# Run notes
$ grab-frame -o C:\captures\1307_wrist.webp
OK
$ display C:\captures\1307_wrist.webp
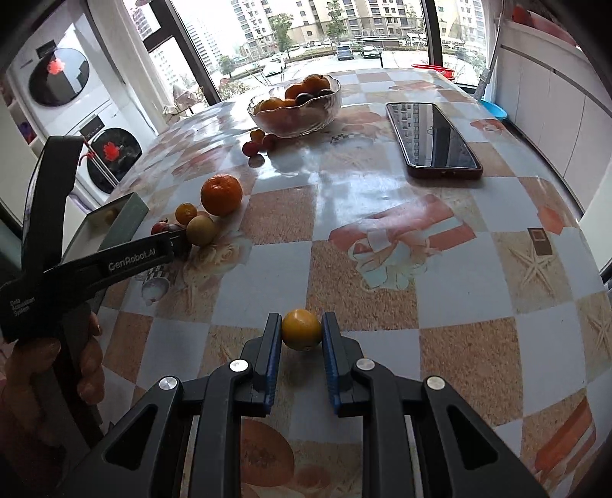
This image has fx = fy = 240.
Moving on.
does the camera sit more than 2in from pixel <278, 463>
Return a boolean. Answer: true
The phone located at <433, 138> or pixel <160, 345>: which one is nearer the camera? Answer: pixel <160, 345>
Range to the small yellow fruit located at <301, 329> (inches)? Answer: roughly 4in
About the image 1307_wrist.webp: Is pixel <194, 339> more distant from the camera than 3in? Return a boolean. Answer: true
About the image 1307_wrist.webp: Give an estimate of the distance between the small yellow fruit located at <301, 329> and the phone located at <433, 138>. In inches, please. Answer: roughly 9in
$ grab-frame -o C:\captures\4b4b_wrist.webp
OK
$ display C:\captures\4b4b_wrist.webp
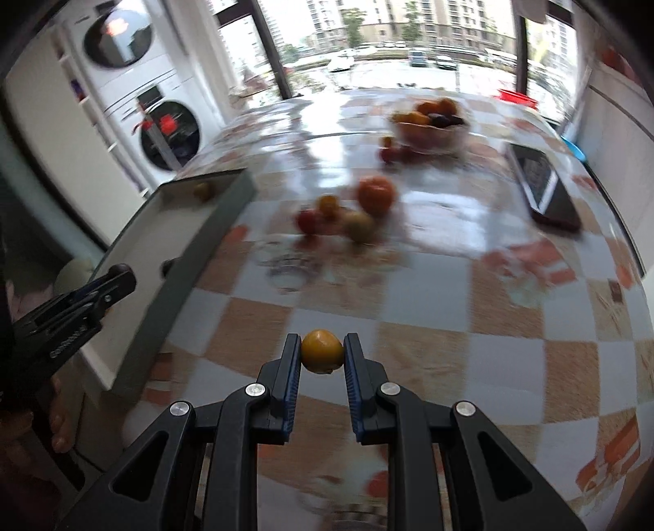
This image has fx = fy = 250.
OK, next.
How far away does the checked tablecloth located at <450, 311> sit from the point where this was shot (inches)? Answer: roughly 6in
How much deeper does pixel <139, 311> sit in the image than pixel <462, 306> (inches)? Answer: roughly 3in
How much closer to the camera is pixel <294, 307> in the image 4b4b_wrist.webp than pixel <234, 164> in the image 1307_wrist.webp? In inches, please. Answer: 3in
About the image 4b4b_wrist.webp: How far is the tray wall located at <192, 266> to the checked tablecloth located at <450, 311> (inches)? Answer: roughly 9in
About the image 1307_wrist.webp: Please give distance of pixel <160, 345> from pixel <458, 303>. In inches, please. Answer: roughly 8in
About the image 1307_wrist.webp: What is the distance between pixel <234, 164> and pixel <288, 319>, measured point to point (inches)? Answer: roughly 9in
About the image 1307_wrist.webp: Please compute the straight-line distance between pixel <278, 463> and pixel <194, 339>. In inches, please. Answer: roughly 4in
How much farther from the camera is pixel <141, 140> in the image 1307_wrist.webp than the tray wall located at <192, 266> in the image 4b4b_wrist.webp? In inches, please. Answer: 43in
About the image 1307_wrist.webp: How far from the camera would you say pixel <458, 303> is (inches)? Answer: roughly 4in
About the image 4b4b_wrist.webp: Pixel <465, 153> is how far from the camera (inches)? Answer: roughly 10in
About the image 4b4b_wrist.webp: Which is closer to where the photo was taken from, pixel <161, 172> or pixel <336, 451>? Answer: pixel <336, 451>
